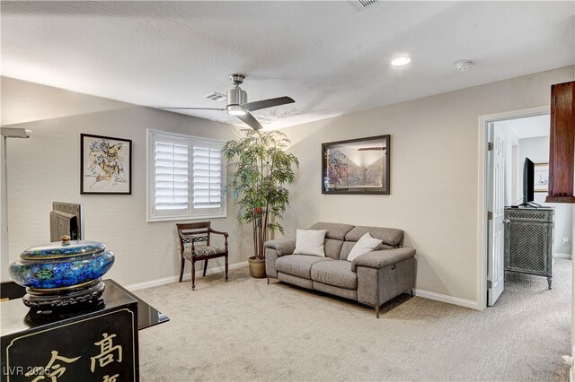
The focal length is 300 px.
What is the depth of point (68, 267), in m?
0.98
